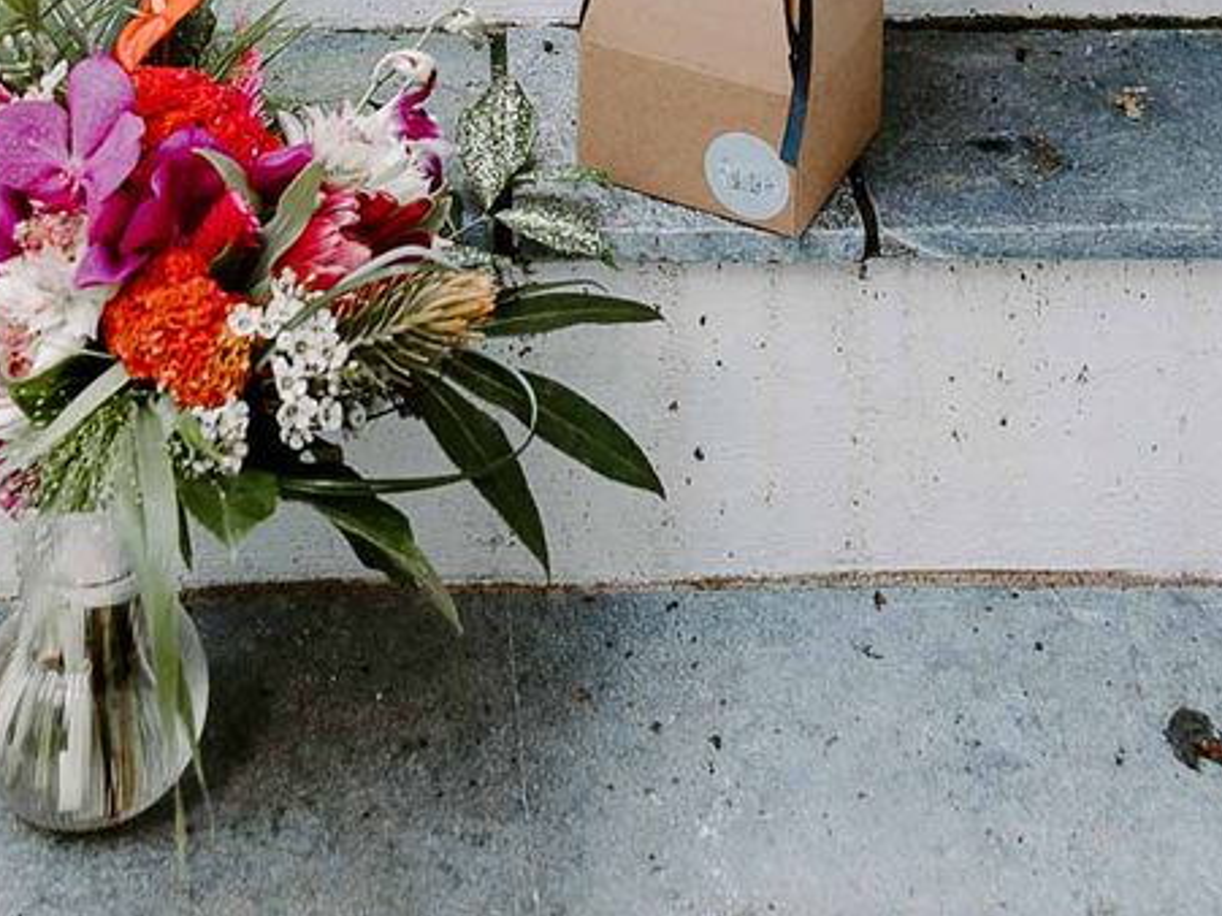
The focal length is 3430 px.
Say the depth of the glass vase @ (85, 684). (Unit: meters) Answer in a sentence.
By my estimate, the glass vase @ (85, 684) is 1.78 m from the camera.
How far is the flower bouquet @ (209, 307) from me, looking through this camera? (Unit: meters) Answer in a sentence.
The flower bouquet @ (209, 307) appears at a camera distance of 1.67 m.
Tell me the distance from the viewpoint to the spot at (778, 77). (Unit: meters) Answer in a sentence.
The picture puts the spot at (778, 77) at a depth of 1.94 m.
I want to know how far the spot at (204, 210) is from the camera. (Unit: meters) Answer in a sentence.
From the viewpoint of this photo, the spot at (204, 210) is 1.70 m away.
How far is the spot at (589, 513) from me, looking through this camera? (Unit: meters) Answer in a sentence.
Seen from the camera, the spot at (589, 513) lies at a depth of 2.02 m.
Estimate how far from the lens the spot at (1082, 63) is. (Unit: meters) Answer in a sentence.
The distance between the lens and the spot at (1082, 63) is 2.21 m.
